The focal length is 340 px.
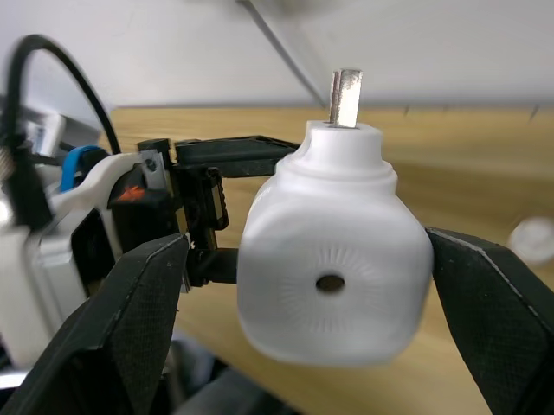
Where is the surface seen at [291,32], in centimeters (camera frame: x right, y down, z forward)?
(1.2, -14.4, 28.2)

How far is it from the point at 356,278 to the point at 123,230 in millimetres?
102

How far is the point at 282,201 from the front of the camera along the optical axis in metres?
0.09

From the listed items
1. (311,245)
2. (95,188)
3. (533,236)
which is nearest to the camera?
(311,245)

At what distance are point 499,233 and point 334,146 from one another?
230 millimetres

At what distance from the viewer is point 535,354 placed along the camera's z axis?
0.06 metres

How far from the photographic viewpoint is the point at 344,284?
0.09 metres

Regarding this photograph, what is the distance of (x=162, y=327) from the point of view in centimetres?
8.0

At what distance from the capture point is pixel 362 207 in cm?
8.6

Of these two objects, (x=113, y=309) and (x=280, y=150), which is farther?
(x=280, y=150)

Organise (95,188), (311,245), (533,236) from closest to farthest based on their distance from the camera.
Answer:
(311,245) < (95,188) < (533,236)

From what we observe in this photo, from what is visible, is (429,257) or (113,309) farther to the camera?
(429,257)

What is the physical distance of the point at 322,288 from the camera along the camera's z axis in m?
0.09

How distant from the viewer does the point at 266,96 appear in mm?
414

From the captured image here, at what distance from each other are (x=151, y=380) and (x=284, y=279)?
0.129 ft

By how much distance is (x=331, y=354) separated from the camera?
97 mm

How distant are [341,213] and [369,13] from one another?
0.684 ft

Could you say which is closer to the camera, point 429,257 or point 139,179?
point 429,257

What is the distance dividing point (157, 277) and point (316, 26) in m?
0.25

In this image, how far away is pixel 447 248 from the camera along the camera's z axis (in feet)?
0.29

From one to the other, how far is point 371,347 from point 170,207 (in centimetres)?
9.5

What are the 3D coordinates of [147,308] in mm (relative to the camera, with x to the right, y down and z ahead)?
(-28, 22, 72)

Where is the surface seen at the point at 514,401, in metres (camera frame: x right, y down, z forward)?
(0.045, 0.038, 0.063)
